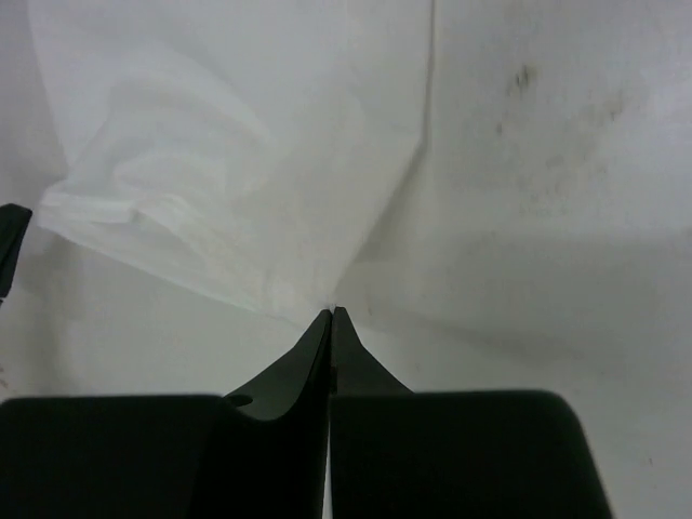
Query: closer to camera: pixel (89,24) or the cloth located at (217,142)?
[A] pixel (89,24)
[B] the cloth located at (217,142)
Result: B
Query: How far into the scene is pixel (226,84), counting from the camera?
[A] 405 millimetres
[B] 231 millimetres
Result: B
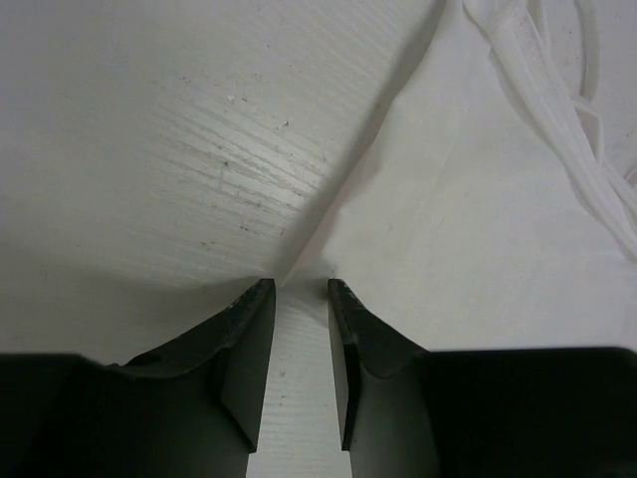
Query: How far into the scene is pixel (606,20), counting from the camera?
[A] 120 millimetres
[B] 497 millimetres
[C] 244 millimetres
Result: C
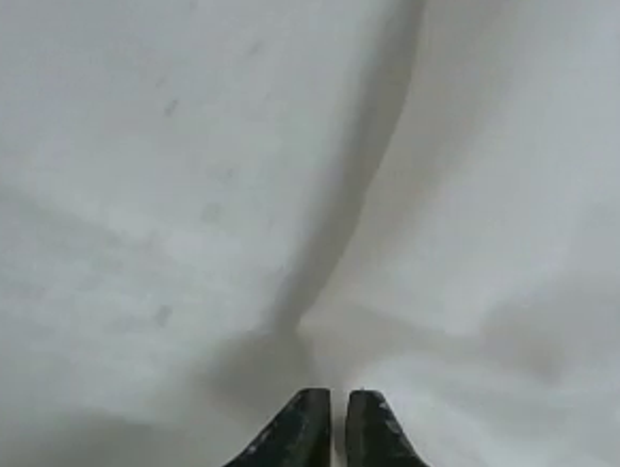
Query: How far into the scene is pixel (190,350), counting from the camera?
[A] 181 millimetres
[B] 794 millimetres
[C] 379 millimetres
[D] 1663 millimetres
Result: A
